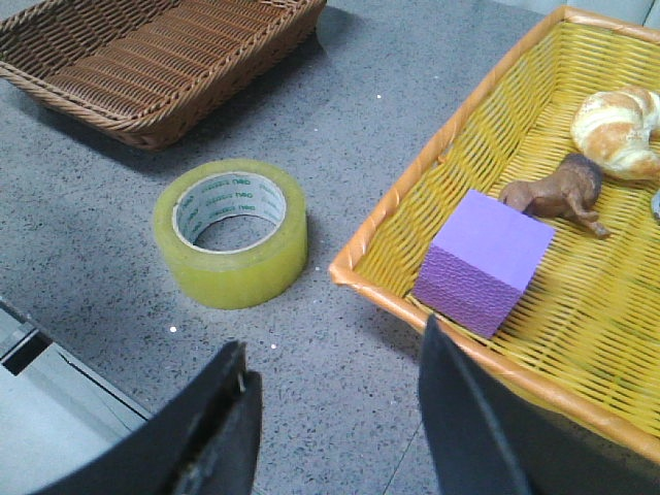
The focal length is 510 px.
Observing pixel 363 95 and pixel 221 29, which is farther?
pixel 221 29

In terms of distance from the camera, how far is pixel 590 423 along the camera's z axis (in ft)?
0.81

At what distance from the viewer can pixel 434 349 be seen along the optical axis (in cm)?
10.3

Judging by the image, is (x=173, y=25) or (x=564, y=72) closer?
(x=564, y=72)

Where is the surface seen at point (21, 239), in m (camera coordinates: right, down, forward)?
(-0.248, 0.003, 0.417)

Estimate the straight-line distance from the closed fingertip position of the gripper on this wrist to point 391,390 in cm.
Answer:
22.9

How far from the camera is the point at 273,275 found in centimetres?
36.0

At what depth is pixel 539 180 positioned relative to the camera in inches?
15.96

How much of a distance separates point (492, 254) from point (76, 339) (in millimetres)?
286

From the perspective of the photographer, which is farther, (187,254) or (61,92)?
(61,92)

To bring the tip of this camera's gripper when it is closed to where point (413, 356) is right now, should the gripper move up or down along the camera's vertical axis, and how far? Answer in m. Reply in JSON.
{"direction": "down", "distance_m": 0.050}

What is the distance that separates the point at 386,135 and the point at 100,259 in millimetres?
279

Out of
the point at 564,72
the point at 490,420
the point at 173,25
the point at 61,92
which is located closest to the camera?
the point at 490,420

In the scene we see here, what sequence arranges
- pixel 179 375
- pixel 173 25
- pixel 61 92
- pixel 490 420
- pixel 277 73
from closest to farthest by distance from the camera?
1. pixel 490 420
2. pixel 179 375
3. pixel 61 92
4. pixel 277 73
5. pixel 173 25

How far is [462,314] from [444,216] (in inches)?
3.46

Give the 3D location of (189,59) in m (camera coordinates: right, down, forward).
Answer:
(-0.150, -0.193, 0.559)

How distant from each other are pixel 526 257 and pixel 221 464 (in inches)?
10.32

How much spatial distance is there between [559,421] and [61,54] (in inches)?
22.71

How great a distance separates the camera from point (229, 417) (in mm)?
89

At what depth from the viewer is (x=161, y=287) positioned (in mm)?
386

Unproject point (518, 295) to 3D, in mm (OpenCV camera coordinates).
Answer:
(110, 35, 294)

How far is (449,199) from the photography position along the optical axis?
395 millimetres

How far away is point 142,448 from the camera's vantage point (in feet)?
0.24

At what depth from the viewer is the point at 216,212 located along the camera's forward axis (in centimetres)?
42.0

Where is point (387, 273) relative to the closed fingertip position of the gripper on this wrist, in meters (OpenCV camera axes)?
(0.038, -0.006, 0.224)

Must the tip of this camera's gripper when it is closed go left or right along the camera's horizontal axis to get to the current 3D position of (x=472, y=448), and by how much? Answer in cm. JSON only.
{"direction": "right", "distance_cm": 1.9}

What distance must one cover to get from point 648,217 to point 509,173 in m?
0.11
